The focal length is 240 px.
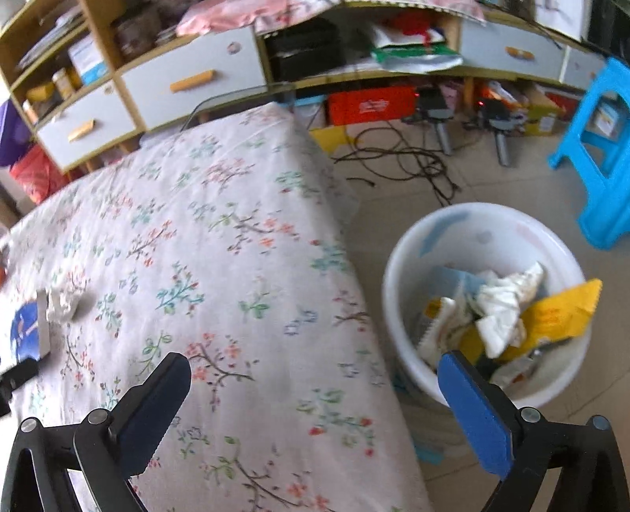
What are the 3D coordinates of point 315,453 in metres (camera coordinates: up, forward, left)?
(-0.105, 0.128, -0.001)

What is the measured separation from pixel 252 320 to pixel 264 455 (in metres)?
0.09

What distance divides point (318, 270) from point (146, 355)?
0.471ft

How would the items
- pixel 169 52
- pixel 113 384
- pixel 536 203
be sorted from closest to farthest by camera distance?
1. pixel 113 384
2. pixel 169 52
3. pixel 536 203

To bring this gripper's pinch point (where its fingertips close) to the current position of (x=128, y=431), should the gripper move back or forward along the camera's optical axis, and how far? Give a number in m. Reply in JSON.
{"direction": "back", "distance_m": 0.079}

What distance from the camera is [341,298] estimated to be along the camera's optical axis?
17.8 centimetres

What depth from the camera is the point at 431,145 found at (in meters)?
0.70

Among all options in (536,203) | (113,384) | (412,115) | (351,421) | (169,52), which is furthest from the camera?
(412,115)

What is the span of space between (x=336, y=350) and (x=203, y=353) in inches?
3.48

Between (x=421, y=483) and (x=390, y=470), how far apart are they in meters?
0.03

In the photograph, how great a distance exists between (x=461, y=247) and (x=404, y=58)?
0.61 metres

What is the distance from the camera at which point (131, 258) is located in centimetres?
22.4

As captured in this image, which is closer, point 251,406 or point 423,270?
point 251,406

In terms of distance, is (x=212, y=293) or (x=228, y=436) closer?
(x=228, y=436)

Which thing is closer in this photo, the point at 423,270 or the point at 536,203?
the point at 423,270

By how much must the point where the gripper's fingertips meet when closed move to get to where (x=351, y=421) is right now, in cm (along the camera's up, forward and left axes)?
(-5.1, 0.7, -2.0)

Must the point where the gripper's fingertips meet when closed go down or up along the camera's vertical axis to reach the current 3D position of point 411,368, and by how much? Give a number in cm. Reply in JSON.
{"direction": "down", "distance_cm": 2.9}

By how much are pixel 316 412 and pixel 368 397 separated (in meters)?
0.03

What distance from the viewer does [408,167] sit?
660 mm

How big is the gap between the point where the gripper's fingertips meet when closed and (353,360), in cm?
3.9

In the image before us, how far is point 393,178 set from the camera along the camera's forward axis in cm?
64.2

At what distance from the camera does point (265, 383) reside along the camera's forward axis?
0.15 metres

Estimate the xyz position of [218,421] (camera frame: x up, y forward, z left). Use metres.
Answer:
(-0.096, 0.143, 0.059)

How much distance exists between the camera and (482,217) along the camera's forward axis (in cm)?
22.1

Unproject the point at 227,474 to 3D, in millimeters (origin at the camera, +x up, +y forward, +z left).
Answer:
(-125, 124, 51)

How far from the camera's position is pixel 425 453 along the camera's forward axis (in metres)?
0.24

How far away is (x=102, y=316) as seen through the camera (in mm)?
195
